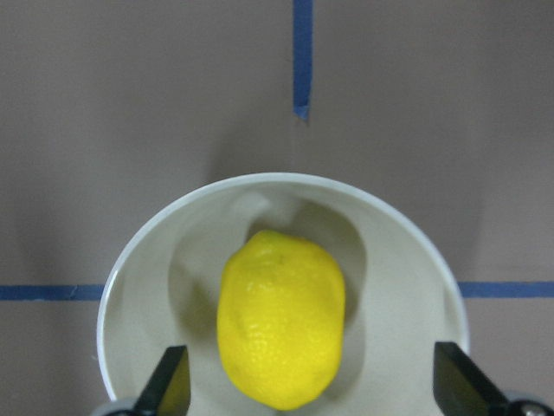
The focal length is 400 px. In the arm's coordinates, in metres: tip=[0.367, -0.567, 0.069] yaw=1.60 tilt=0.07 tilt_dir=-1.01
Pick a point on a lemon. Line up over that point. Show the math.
Lemon: pixel (281, 295)
Spot straight below the gripper: (308, 339)
Offset right in the picture ≈ -0.011 m
Offset up in the picture ≈ 0.018 m
Picture right, in the arm's axes = (cos(yaw), sin(yaw)) = (cos(1.60), sin(1.60)) = (-0.029, 1.000)
Picture up, in the arm's axes = (-sin(yaw), cos(yaw)) = (-1.000, -0.029)
Move = offset right × picture right + offset up × picture up = -0.011 × (-0.029, 1.000) + 0.018 × (-1.000, -0.029) = (-0.018, -0.012) m
Target = tip + move = (0.367, -0.567) + (-0.018, -0.012) = (0.349, -0.579) m
Length of the move = √((-0.018)² + (-0.012)²) = 0.022 m
Lined up before the move (within 0.02 m)? 0.022 ≥ 0.02, so no
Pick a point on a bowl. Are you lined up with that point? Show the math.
Bowl: pixel (158, 303)
Spot straight below the gripper: (308, 339)
Offset right in the picture ≈ -0.074 m
Offset up in the picture ≈ 0.005 m
Picture right, in the arm's axes = (cos(yaw), sin(yaw)) = (cos(1.60), sin(1.60)) = (-0.029, 1.000)
Picture up, in the arm's axes = (-sin(yaw), cos(yaw)) = (-1.000, -0.029)
Move = offset right × picture right + offset up × picture up = -0.074 × (-0.029, 1.000) + 0.005 × (-1.000, -0.029) = (-0.003, -0.074) m
Target = tip + move = (0.367, -0.567) + (-0.003, -0.074) = (0.364, -0.641) m
Length of the move = √((-0.003)² + (-0.074)²) = 0.074 m
Lined up (within 0.02 m)? 0.074 ≥ 0.02, so no
